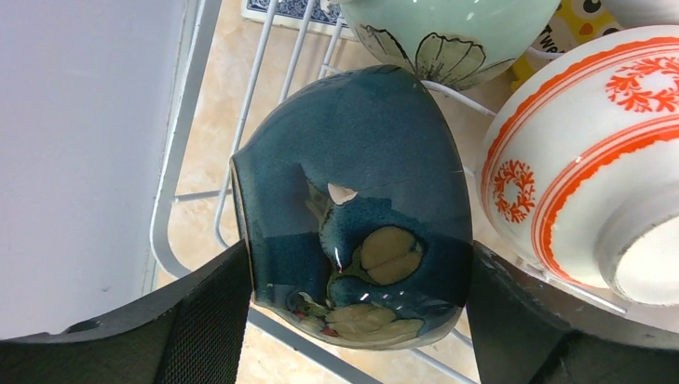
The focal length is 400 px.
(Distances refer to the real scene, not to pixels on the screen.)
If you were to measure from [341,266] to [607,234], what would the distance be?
9.0cm

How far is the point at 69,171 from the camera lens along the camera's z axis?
12.94 inches

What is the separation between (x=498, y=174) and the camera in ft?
0.519

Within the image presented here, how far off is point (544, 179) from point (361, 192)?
0.228 feet

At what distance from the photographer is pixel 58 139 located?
1.025ft

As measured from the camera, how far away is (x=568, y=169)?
0.438 feet

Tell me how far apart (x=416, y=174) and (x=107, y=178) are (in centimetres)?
32.9

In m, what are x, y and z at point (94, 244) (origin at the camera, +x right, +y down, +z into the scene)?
(-0.222, 0.048, 0.374)

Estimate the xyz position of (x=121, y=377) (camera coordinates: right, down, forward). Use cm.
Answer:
(-3.4, 2.9, 6.4)

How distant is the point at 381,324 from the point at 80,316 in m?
0.378

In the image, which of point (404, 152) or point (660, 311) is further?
point (660, 311)

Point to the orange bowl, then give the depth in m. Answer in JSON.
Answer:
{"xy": [610, 162], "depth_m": 0.125}

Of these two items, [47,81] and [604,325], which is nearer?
[604,325]

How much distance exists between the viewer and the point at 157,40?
0.355m

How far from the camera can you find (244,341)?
34.5 centimetres

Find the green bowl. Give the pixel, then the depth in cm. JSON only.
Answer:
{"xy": [443, 14], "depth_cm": 14.9}

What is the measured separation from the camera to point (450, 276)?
124mm

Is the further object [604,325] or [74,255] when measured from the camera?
[74,255]

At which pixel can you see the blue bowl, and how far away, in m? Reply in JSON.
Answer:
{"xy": [359, 209], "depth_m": 0.121}

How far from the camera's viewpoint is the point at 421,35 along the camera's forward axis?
15.8 cm
